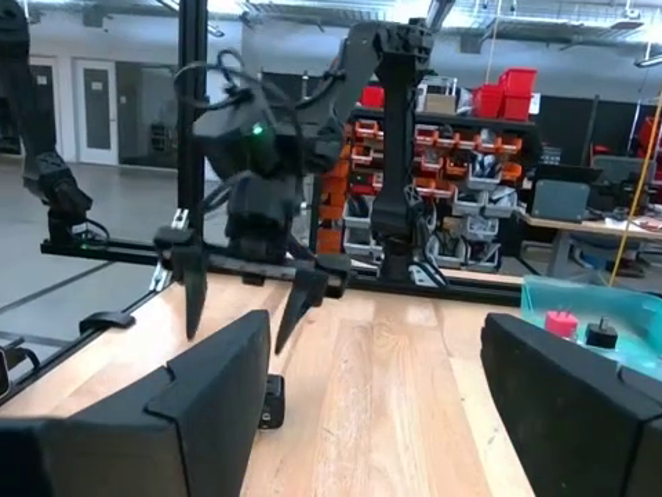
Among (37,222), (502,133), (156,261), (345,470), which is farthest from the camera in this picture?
(37,222)

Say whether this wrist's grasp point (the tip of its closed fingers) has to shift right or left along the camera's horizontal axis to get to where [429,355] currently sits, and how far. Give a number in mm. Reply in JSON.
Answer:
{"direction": "right", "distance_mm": 109}

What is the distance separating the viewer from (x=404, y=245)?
0.752 metres

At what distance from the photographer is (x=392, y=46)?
60.9 cm

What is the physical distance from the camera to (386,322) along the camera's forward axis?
0.627 meters

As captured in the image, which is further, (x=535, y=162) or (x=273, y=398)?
(x=535, y=162)

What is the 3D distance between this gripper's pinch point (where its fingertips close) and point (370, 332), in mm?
494

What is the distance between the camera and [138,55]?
481.1 centimetres

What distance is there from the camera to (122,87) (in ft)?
16.087

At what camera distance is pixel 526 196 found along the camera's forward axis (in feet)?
7.338

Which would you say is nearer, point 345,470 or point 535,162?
point 345,470

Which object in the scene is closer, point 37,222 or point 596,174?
point 596,174

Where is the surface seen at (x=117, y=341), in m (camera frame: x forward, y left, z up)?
(0.508, 0.244, -0.107)

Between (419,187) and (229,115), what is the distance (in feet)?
6.467

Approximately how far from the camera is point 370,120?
251.2 centimetres

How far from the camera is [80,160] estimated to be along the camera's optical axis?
16.911 ft

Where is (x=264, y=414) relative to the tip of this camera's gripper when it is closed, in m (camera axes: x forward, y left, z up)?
(0.268, 0.067, -0.122)

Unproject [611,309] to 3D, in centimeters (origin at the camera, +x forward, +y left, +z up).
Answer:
(66.2, -42.0, -9.2)

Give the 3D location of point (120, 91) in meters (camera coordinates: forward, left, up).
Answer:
(4.917, 2.335, 1.735)

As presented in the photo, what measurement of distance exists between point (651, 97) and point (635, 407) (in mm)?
5657

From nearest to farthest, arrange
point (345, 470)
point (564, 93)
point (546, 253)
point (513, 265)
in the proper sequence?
point (345, 470), point (513, 265), point (546, 253), point (564, 93)

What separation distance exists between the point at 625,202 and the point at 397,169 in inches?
92.56

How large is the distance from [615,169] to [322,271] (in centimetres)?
283.6

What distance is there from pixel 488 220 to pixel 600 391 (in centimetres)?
229.2

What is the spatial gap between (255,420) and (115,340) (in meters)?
0.483

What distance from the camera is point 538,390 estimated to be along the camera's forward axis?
0.080m

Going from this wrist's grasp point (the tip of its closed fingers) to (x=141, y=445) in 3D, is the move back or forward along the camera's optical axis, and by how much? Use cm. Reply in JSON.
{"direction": "back", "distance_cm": 6.0}
